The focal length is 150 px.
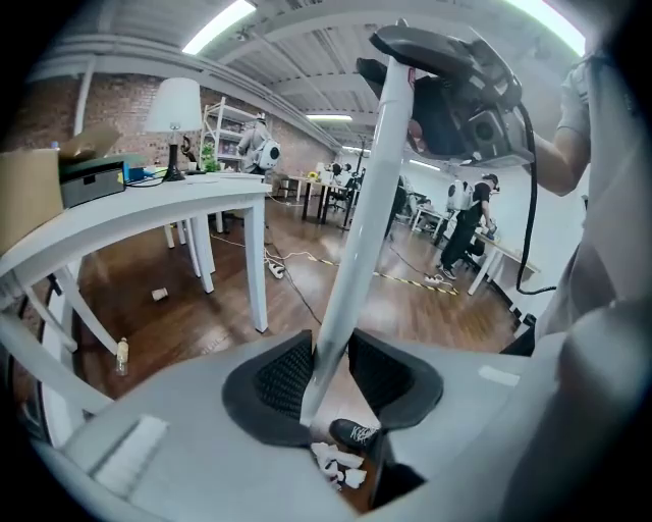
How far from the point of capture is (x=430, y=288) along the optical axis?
160.2 centimetres

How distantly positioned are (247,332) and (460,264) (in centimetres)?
390.6

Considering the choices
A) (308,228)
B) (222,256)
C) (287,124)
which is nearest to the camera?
(222,256)

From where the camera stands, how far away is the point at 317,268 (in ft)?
5.00

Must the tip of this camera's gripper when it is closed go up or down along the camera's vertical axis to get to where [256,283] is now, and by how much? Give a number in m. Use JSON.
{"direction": "down", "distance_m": 0.063}

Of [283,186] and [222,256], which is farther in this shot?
[283,186]

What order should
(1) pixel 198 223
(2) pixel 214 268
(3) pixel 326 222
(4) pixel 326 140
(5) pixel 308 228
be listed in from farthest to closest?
(4) pixel 326 140 > (3) pixel 326 222 > (5) pixel 308 228 > (2) pixel 214 268 > (1) pixel 198 223

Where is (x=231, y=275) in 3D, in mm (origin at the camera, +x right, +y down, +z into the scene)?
(-772, 152, 1149)

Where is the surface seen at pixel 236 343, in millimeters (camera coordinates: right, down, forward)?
(-478, 464, 700)

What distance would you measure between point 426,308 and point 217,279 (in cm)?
183.9

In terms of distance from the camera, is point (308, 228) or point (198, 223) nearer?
point (198, 223)

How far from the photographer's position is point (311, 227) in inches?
102.94

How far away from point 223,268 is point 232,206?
3.408 ft

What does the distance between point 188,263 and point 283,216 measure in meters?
2.04

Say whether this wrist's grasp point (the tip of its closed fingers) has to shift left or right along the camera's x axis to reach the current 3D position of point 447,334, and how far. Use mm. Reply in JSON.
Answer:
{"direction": "right", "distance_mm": 997}

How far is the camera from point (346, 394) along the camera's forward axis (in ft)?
1.93

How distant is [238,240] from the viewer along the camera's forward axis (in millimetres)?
1705

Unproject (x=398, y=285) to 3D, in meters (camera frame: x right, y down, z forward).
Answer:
(0.781, 0.305, 1.528)

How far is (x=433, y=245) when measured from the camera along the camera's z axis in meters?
3.56

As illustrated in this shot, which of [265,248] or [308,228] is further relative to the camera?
[308,228]

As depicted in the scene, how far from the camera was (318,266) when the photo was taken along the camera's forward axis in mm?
1561

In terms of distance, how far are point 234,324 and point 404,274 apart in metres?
1.82

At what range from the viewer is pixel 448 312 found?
4.073 ft

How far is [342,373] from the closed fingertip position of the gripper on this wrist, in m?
0.80

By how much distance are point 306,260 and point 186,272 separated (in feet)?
3.71

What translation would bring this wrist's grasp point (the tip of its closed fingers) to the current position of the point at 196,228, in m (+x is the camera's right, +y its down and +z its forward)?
(-0.747, -0.217, 0.609)

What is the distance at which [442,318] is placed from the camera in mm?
1157
